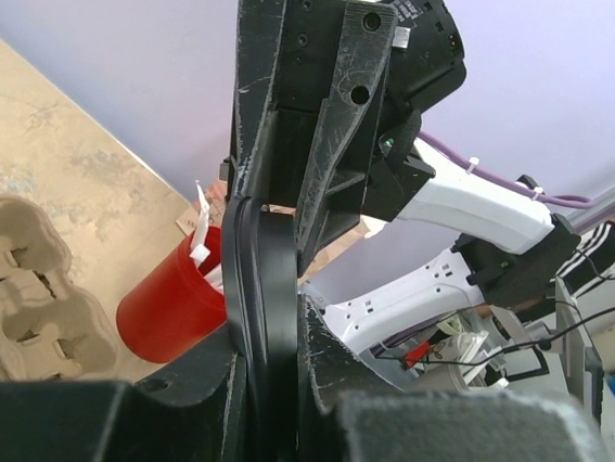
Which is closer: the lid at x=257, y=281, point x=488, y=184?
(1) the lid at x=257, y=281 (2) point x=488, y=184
(1)

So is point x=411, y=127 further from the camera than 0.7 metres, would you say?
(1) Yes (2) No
(2)

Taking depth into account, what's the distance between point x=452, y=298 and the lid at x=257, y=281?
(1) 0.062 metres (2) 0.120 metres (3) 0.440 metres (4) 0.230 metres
(3)

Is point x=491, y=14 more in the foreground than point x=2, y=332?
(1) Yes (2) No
(2)

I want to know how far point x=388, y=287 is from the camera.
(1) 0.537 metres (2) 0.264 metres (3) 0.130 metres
(1)

